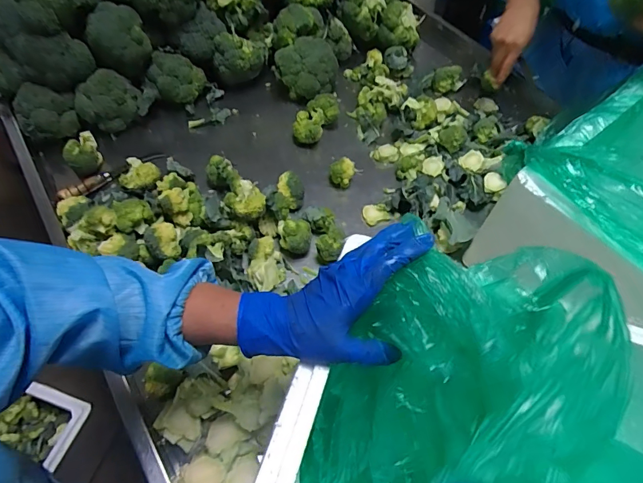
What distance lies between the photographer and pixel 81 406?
108.9 cm

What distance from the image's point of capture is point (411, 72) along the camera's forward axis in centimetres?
103.6

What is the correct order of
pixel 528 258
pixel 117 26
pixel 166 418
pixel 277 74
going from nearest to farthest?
1. pixel 528 258
2. pixel 166 418
3. pixel 117 26
4. pixel 277 74

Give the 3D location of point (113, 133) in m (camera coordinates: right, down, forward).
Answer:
(-0.436, -0.226, 0.851)

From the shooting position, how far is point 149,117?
875 mm

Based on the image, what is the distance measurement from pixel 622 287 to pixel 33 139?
131.9 cm

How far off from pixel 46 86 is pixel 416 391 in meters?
0.877

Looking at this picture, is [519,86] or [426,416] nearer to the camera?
[426,416]

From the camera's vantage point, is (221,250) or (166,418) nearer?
(166,418)

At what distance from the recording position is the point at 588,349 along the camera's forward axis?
0.337 m

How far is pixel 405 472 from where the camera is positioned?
1.216 ft

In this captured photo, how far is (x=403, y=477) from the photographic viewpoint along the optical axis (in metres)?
0.371

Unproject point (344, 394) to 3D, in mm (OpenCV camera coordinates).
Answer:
(24, 155, 414)

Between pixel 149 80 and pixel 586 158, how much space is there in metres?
0.833

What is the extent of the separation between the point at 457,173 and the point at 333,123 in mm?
299

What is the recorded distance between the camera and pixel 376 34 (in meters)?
1.057

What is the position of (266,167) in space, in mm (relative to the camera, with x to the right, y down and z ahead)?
(-117, -158, 867)

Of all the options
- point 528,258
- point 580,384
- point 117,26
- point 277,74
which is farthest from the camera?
point 277,74

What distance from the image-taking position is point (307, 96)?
3.009 ft

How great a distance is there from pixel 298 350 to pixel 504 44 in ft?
2.551

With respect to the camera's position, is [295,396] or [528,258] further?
[528,258]

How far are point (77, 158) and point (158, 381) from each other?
18.56 inches

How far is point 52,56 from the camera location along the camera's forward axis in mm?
758
